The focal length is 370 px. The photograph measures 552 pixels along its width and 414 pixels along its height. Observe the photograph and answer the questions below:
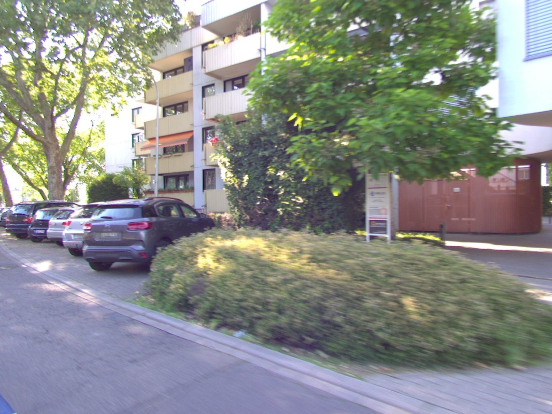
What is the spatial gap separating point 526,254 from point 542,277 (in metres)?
2.91

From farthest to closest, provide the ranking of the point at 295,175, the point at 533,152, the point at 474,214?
the point at 474,214
the point at 533,152
the point at 295,175

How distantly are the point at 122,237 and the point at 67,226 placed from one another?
418 centimetres

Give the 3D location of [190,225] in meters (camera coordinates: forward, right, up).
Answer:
(9.55, -2.26, -0.48)

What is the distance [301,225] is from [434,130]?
17.8ft

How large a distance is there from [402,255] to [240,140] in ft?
33.8

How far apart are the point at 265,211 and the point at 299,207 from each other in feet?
5.29

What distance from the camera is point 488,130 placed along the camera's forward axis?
7886 mm

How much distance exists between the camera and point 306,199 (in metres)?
11.6

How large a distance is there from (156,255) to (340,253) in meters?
3.83

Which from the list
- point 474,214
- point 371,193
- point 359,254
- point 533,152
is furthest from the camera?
point 474,214

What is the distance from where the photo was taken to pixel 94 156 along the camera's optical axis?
187 feet

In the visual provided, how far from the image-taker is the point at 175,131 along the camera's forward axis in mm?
26145

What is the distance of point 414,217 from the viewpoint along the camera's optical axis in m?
15.4

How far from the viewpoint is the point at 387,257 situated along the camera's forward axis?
4871 millimetres

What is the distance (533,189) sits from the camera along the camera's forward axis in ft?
44.9

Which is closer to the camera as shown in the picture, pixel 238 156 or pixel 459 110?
pixel 459 110

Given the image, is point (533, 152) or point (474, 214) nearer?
point (533, 152)

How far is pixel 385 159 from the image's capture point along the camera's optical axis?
749 centimetres

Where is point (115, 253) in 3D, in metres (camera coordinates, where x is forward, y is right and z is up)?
(7.61, -3.36, -0.95)

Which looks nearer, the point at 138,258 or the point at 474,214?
the point at 138,258

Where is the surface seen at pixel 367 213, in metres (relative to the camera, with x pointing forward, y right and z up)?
(10.52, 2.61, -0.18)

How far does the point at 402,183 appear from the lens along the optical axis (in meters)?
8.05
